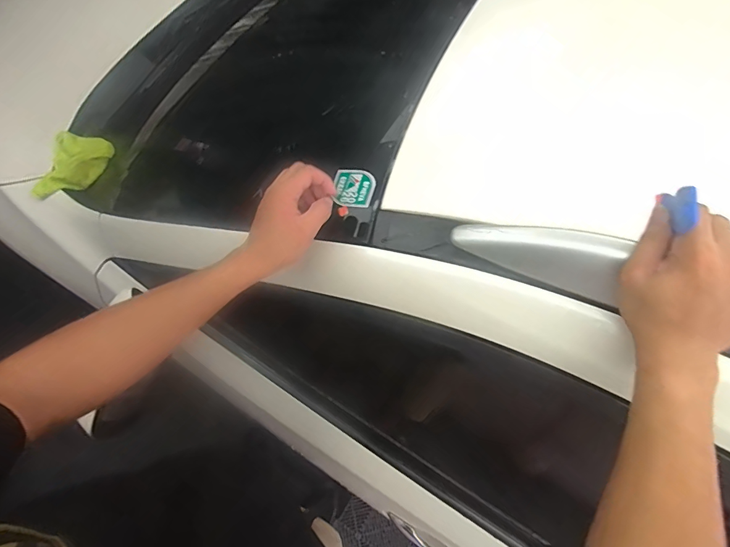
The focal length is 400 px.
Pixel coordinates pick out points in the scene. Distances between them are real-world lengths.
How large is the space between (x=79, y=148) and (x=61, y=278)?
0.355 meters

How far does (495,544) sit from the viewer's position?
101.2 cm

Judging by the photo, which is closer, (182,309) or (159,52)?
(182,309)

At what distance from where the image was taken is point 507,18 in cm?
68.2

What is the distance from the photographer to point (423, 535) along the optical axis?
0.830m

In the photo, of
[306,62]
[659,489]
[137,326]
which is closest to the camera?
[659,489]

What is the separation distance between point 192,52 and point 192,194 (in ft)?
2.650

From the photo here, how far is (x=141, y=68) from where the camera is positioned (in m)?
1.143

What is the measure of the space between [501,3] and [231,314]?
771mm

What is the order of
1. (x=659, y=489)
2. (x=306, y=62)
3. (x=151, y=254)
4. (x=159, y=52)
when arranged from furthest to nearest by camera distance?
(x=306, y=62) > (x=159, y=52) > (x=151, y=254) > (x=659, y=489)

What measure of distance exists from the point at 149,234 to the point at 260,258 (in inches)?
21.80

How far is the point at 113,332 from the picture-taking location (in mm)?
392

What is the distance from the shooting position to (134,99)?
1.120 meters

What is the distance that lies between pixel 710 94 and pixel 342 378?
0.941 meters

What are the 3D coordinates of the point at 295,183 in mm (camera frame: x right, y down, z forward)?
(-80, -104, 465)

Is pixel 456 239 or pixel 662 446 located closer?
pixel 662 446

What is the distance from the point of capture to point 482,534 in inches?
40.61

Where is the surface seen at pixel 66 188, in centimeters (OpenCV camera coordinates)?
(-72.3, -20.6, 97.7)

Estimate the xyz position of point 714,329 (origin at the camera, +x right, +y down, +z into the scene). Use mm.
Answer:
(272, 44, 314)

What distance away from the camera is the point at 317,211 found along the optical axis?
45.8 cm

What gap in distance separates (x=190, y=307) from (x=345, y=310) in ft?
1.721

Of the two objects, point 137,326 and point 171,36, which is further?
point 171,36

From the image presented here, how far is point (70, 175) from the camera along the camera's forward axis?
96.3 centimetres
